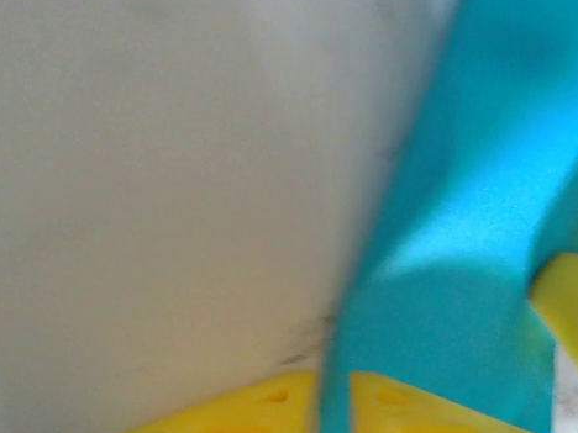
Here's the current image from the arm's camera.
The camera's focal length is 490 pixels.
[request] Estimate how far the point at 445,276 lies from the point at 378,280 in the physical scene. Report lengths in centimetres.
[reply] It comes to 2.0 cm.
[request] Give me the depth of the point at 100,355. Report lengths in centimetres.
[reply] It's roughly 6.7 cm from the lens.
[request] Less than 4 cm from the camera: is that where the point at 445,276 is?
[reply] no
